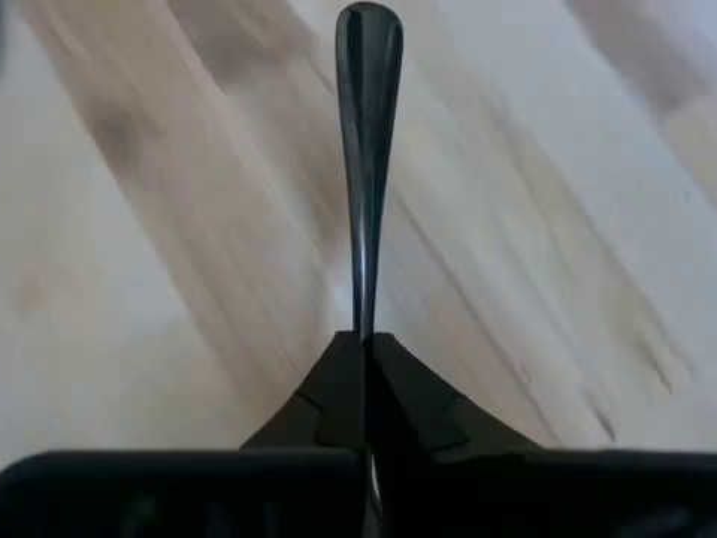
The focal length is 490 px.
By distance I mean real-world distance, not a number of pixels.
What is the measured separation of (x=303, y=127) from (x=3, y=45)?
0.10 metres

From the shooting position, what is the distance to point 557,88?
194 millimetres

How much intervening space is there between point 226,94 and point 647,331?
6.56 inches

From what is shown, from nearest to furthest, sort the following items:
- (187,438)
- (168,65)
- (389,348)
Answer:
(389,348) → (187,438) → (168,65)

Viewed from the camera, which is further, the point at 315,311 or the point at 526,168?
the point at 526,168

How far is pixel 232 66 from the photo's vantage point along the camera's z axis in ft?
0.53

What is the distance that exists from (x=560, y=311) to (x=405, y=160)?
7.4cm

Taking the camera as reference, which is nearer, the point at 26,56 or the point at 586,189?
the point at 26,56

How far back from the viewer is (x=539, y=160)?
185mm

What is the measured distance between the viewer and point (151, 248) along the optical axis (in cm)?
14.4

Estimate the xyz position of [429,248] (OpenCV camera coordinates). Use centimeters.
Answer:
(2.3, -0.7, 16.6)

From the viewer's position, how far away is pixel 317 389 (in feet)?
0.25

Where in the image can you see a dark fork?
(366, 150)

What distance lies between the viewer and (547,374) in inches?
6.51

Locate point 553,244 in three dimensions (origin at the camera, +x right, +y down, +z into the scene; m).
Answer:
(0.069, -0.009, 0.178)

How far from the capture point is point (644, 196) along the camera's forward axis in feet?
0.62

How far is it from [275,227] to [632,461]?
0.13 m

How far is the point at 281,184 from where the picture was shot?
156mm
